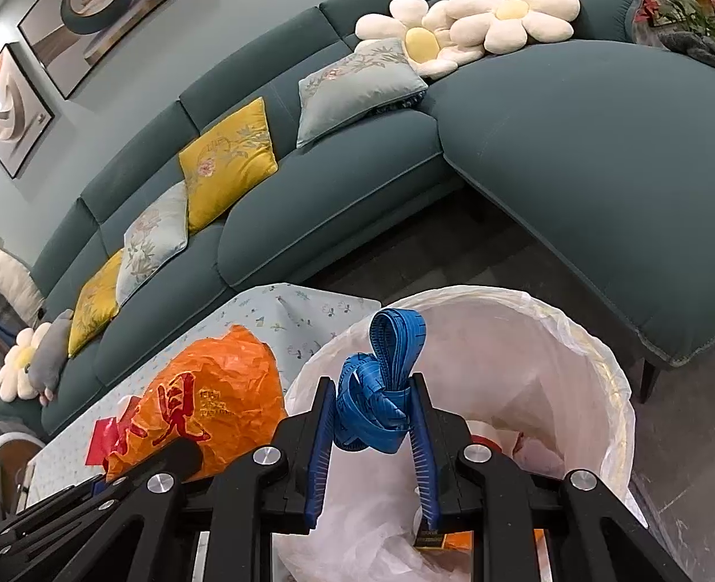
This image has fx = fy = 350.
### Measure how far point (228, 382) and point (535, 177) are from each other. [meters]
0.501 m

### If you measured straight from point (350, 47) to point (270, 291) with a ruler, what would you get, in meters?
1.208 m

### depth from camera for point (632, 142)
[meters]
0.355 m

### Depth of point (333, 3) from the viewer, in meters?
1.119 m

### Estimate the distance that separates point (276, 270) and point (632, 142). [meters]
0.850 m

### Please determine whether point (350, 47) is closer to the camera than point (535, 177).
no

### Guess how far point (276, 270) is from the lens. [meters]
0.936 m

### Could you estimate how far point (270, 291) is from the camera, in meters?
0.497 m

